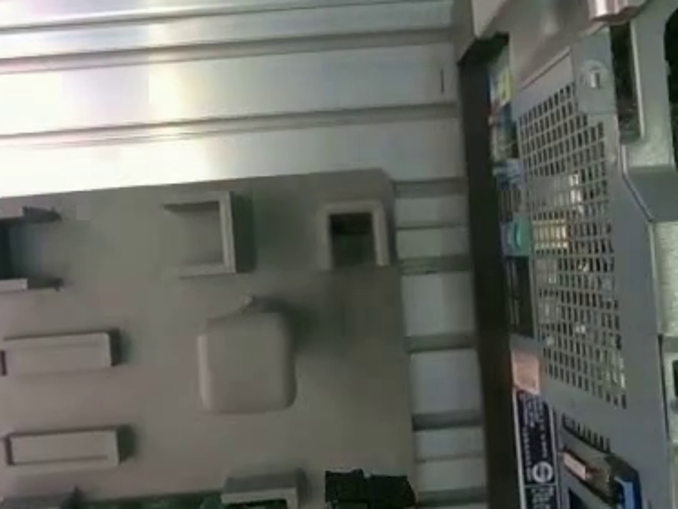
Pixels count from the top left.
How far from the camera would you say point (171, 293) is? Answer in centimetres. About 35.5 cm.
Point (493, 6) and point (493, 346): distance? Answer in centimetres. About 15.9 cm.
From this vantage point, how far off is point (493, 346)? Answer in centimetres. About 35.4 cm.
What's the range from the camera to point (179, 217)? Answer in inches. About 14.0 in.
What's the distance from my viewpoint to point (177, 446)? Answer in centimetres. About 35.5 cm.
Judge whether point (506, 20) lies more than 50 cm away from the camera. No.
